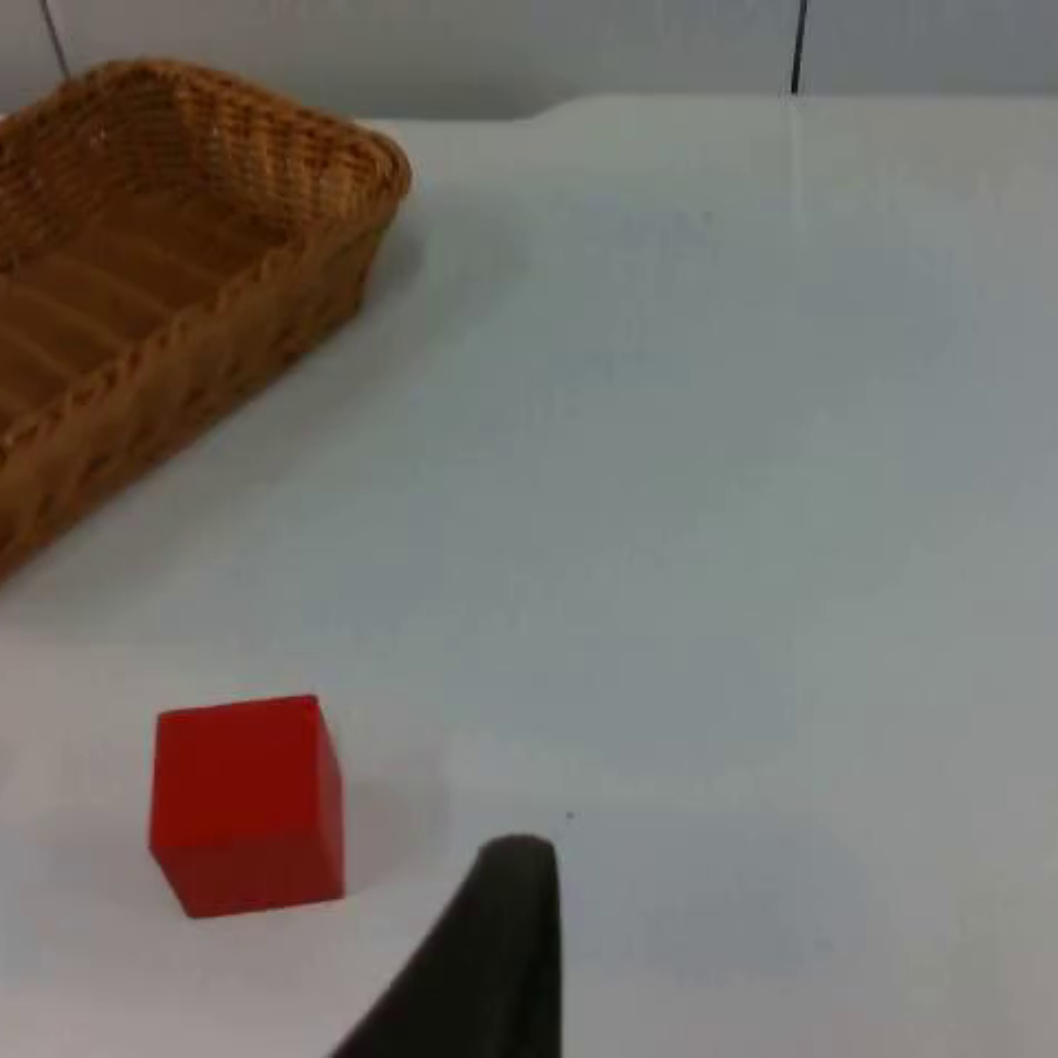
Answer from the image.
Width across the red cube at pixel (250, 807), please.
2.4 inches

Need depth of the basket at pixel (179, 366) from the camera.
20.2 inches

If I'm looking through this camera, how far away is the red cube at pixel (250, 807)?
15.5 inches

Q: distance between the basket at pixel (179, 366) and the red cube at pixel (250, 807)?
7.9 inches

